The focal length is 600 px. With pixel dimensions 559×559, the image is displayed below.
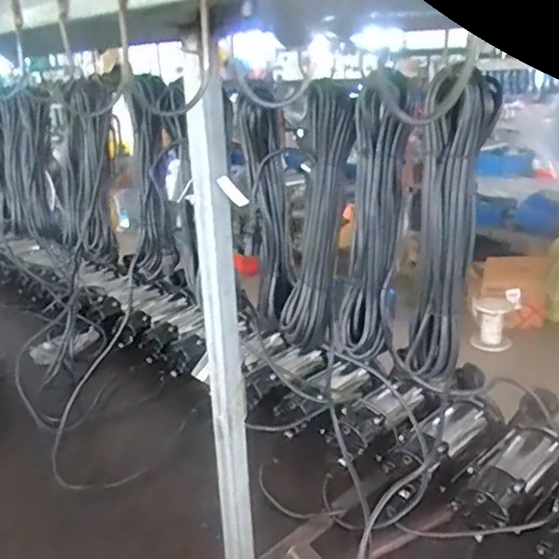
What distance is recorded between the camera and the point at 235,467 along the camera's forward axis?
0.777m

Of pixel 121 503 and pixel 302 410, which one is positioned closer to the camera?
pixel 121 503

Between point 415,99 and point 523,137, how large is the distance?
0.576 ft

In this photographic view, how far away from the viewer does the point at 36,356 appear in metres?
1.499

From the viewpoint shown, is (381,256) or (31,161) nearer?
(381,256)

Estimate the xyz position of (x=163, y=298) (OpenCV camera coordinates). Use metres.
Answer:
(-0.322, 0.054, 1.662)

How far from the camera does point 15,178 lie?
141.9 centimetres

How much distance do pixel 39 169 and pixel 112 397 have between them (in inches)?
21.84

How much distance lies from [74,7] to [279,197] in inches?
15.83

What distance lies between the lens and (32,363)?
4.954 feet

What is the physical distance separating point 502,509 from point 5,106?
4.280ft

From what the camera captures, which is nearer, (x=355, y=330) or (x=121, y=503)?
(x=355, y=330)

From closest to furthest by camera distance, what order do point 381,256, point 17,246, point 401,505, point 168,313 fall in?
1. point 381,256
2. point 401,505
3. point 168,313
4. point 17,246

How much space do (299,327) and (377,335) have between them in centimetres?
11.0

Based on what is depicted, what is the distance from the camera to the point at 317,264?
2.629ft

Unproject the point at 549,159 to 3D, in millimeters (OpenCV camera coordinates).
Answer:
(243, -108, 541)

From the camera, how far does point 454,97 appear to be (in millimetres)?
617

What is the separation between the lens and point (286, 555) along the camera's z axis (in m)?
0.855

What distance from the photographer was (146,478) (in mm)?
1028

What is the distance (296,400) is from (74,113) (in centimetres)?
70.9

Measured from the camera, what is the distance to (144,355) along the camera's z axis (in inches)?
56.81

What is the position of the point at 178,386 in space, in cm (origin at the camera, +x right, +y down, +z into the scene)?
(-22.5, 23.9, 133.7)

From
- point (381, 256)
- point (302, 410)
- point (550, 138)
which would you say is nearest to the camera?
point (550, 138)
